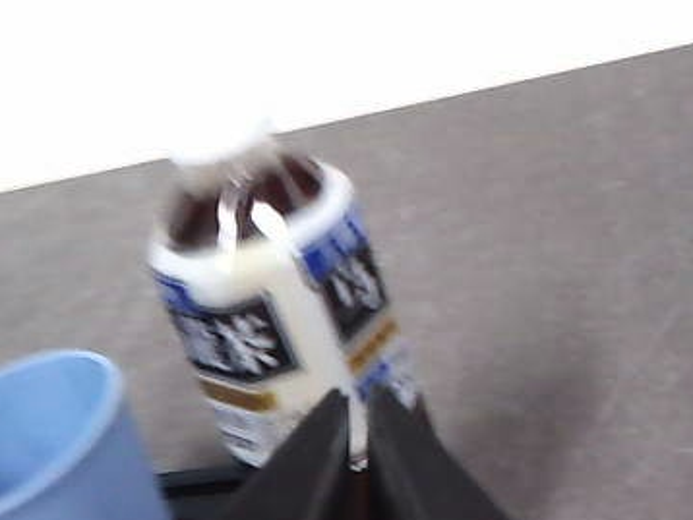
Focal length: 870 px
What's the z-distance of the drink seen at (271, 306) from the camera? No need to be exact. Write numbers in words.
twenty-three centimetres
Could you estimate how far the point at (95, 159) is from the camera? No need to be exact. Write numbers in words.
seventy-six centimetres
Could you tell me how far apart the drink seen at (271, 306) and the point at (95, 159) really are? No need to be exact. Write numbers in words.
fifty-eight centimetres
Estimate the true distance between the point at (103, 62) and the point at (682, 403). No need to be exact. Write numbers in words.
fifty-four centimetres
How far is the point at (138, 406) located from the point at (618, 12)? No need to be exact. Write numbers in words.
forty-five centimetres
